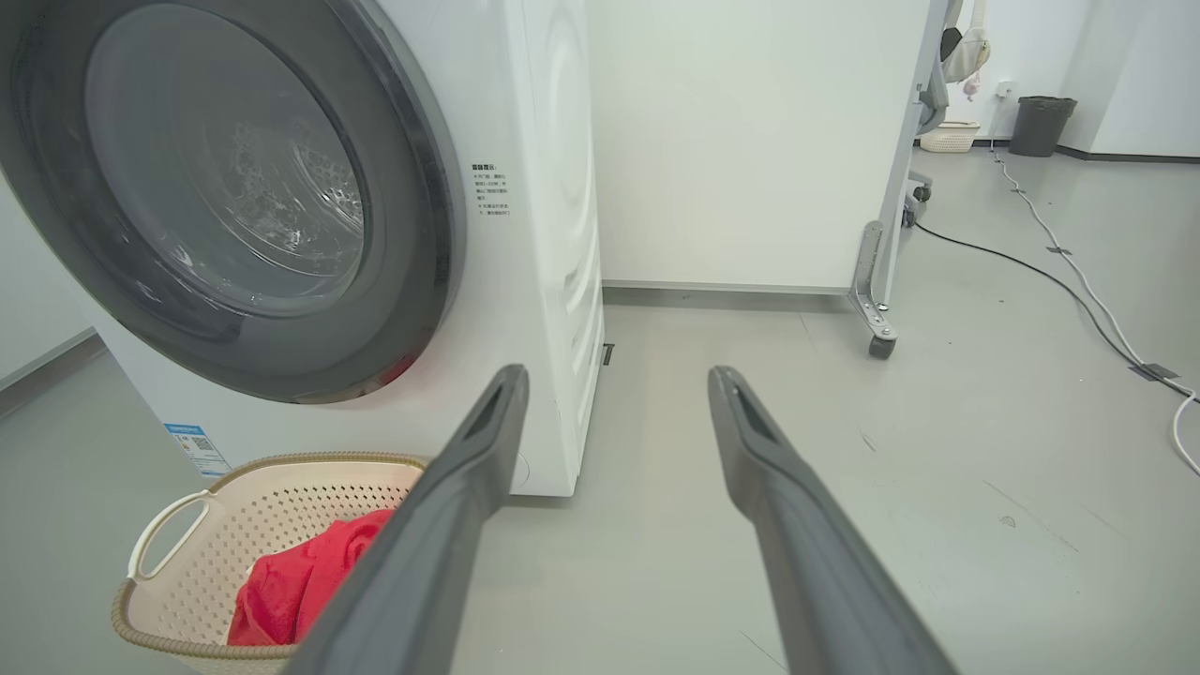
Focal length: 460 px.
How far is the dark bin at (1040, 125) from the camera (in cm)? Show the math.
Actual size ~ 22.7 cm
Edges: (1016, 120), (1062, 130)
Size in pixels = sqrt((1062 - 1016)**2 + (130 - 120)**2) = 47 px
Distance = focal length * actual size / size in pixels = 460 * 22.7 / 47 = 222.2 cm
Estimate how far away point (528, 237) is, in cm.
41.2
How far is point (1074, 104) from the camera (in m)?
2.197
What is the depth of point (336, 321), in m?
0.467
